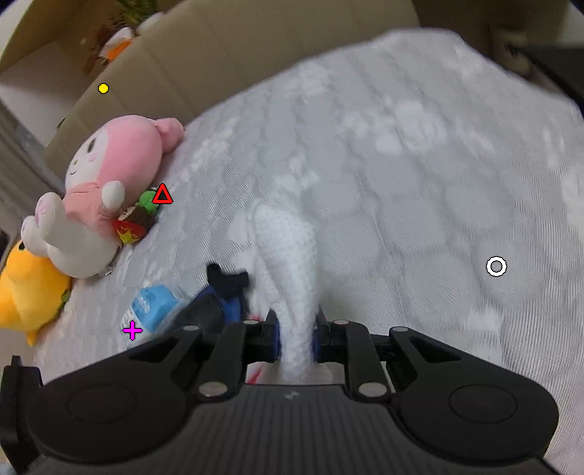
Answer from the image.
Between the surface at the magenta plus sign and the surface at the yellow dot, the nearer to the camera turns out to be the surface at the magenta plus sign.
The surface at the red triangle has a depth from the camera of 19 in.
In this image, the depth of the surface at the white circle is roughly 7 in.
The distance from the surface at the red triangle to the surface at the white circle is 21 in.
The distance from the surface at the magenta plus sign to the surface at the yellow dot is 32 in.
